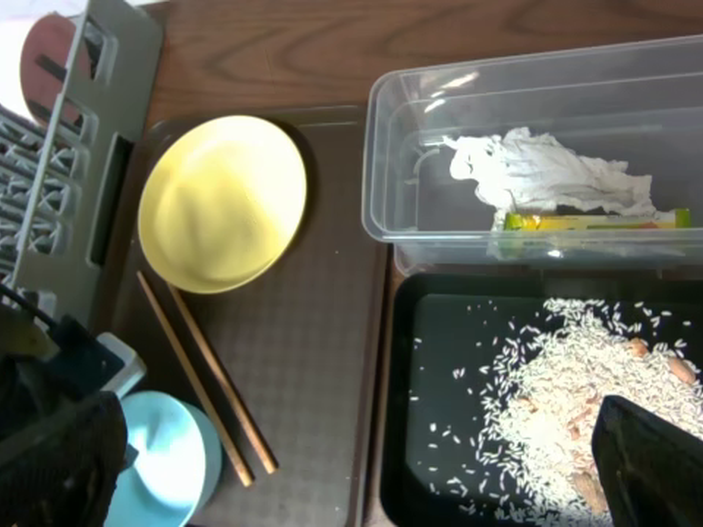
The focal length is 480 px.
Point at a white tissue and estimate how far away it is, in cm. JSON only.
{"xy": [530, 174], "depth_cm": 38.0}
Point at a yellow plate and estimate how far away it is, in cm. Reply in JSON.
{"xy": [221, 204], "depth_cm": 48.5}
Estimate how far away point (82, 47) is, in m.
0.48
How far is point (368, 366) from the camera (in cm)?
40.0
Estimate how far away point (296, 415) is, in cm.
40.6
